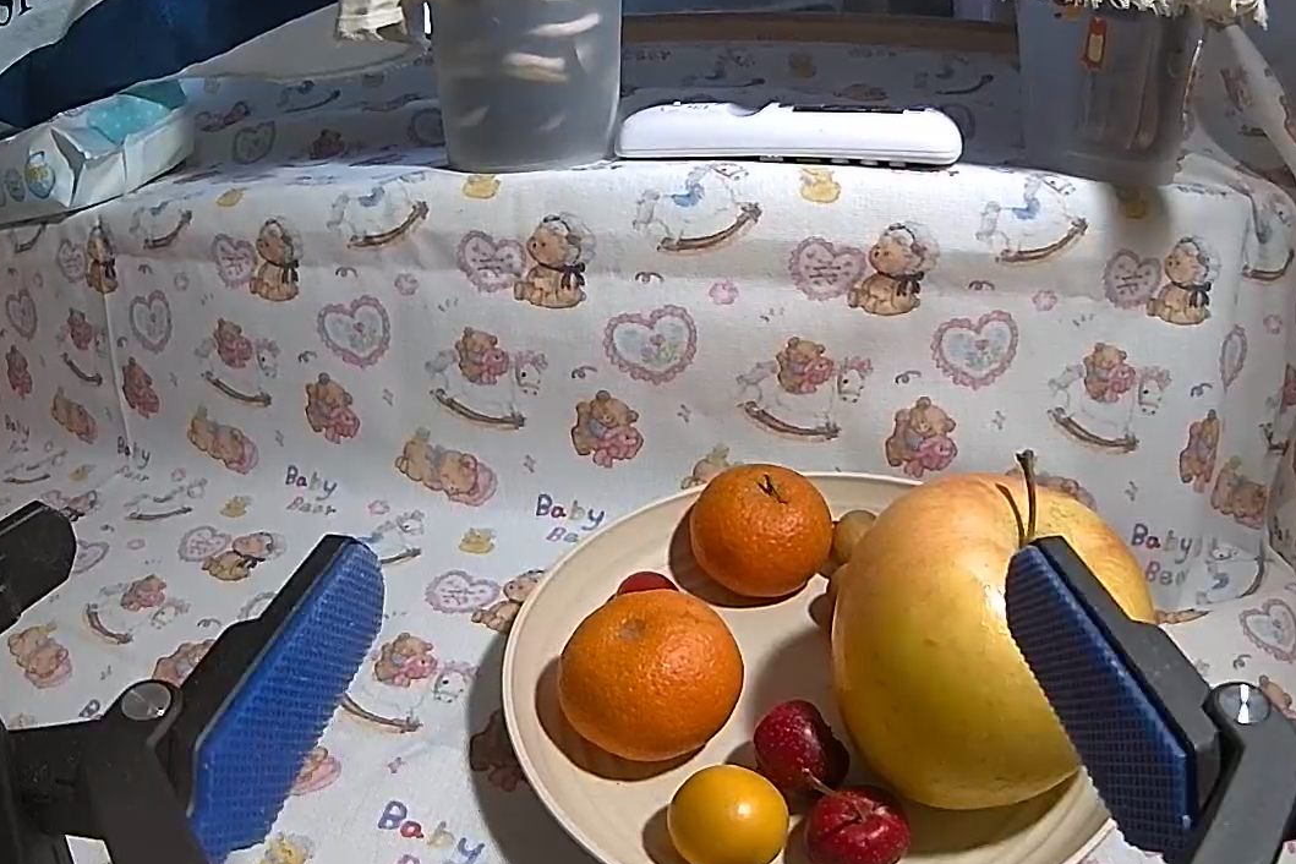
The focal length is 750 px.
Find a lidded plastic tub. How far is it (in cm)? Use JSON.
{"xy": [531, 44], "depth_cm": 27.8}
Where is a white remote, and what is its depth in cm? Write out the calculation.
Position in the image: (791, 136)
Opposite edges: (621, 122), (959, 131)
Size in pixels = √((959 - 621)² + (131 - 122)²) = 338 px
Physical size ≈ 13.8 cm
Depth = focal length · physical size / size in pixels = 750 · 13.8 / 338 = 30.6 cm
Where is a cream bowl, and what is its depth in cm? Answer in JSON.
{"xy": [574, 821], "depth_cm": 14.8}
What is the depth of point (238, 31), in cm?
31.6
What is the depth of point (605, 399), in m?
0.309
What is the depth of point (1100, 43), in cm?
25.3
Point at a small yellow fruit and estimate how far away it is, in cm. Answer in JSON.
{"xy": [727, 821], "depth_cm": 14.6}
